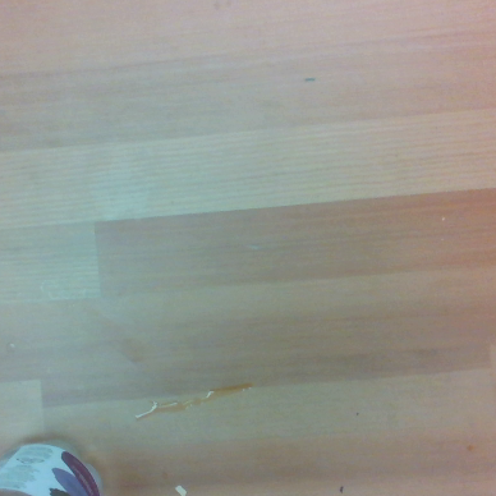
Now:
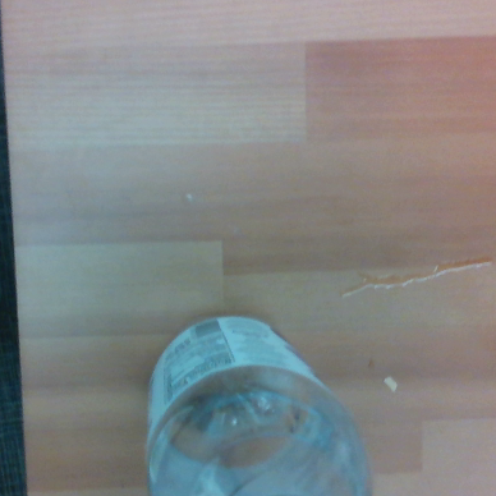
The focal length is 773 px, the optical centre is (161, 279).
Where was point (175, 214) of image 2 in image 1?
[1, 360]
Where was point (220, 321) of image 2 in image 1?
[23, 448]
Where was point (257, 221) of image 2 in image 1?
[67, 363]
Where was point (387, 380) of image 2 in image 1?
[178, 488]
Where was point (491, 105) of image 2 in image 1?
[241, 264]
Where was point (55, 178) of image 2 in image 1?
out of view
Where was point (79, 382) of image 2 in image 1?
out of view
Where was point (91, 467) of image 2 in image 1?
out of view
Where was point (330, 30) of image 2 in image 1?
[113, 214]
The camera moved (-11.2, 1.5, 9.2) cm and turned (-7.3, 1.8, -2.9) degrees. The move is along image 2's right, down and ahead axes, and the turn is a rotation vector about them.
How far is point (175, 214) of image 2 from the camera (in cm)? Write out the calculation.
Match in image 1: (1, 360)
Lens distortion: small
With the camera's turn undone = (1, 360) rotated by (7.3, -1.8, 2.9) degrees = (-25, 253)
Shift in x = -25 − 175 = -200 px
Pixels from centre = -25 − 161 = -186 px
Depth = (focal length × move right − pixels from centre × move ahead) / shift = (773 × (-11.2) − (-186) × 9.2) / (-200) = (-8657.6 − (-1711.2)) / (-200) = -6946.4 / (-200) = 34.7 cm
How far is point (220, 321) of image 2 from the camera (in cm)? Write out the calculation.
Match in image 1: (23, 448)
Lens distortion: small
With the camera's turn undone = (23, 448) rotated by (7.3, -1.8, 2.9) degrees = (-5, 340)
Shift in x = -5 − 220 = -225 px
Pixels from centre = -5 − 161 = -166 px
Depth = (focal length × move right − pixels from centre × move ahead) / shift = (773 × (-11.2) − (-166) × 9.2) / (-225) = (-8657.6 − (-1527.2)) / (-225) = -7130.4 / (-225) = 31.7 cm
